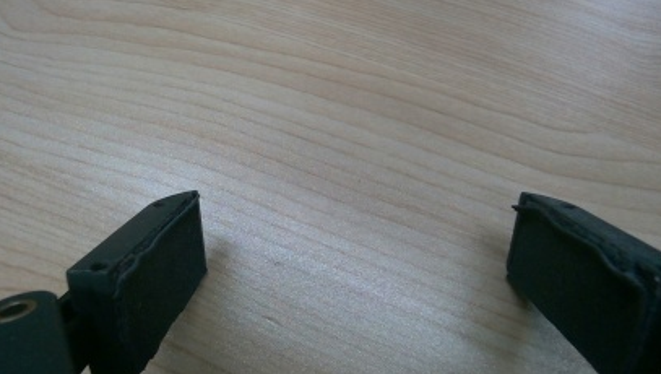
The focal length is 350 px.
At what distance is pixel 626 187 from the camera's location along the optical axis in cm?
11.4

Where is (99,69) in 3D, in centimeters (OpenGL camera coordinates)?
(-9.0, 4.6, -13.5)

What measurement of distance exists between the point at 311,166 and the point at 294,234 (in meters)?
0.024

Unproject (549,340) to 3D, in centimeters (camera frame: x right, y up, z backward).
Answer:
(5.8, -4.1, -9.4)

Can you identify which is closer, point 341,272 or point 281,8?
point 341,272

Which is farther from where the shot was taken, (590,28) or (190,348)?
(590,28)

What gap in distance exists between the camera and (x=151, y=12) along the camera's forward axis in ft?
0.489

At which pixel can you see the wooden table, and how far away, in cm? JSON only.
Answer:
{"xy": [346, 88], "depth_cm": 13.1}

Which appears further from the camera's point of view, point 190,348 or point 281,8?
point 281,8

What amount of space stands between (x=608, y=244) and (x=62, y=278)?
132mm

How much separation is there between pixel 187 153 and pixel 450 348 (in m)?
0.100

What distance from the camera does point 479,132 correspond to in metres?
0.123

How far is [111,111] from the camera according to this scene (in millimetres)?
126

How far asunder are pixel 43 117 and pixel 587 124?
0.637ft

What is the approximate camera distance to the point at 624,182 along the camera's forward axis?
0.376 feet

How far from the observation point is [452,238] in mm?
106

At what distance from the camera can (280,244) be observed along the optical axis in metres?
0.105

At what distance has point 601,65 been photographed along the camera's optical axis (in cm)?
13.6
